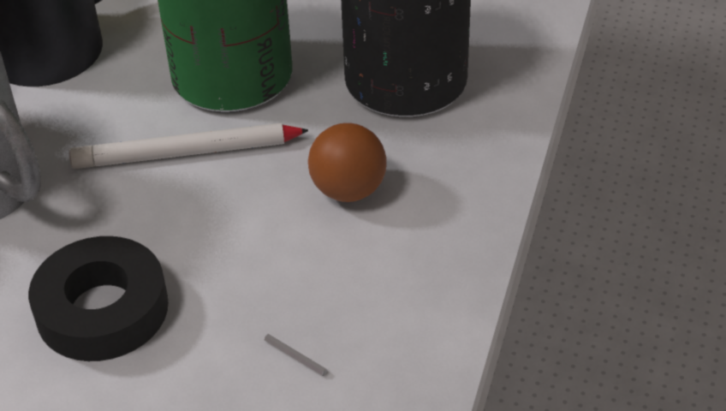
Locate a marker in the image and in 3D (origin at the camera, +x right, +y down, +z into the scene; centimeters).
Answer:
(182, 145), at (-10.2, -3.4, 72.3)

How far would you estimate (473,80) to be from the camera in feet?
2.531

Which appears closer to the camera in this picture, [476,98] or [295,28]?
[476,98]

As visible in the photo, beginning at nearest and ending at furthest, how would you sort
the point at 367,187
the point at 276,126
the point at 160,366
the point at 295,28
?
1. the point at 160,366
2. the point at 367,187
3. the point at 276,126
4. the point at 295,28

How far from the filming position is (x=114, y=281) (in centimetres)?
66.0

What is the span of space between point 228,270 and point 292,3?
0.233 m

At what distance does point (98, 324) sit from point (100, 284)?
4.6cm

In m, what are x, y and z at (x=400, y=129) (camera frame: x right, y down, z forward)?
(0.022, -0.044, 0.742)

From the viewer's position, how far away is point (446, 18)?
70.2 centimetres

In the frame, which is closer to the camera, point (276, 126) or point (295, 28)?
point (276, 126)

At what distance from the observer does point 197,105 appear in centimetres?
75.4

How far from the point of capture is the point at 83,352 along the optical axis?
0.624m

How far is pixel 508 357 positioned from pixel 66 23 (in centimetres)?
79.7

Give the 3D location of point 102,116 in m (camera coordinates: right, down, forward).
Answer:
(-0.155, -0.053, 0.758)

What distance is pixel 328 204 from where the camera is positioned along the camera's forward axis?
70.1 cm

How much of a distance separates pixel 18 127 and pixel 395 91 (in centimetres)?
21.5

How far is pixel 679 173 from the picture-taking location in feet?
5.323

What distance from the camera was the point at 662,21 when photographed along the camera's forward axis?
1842 mm
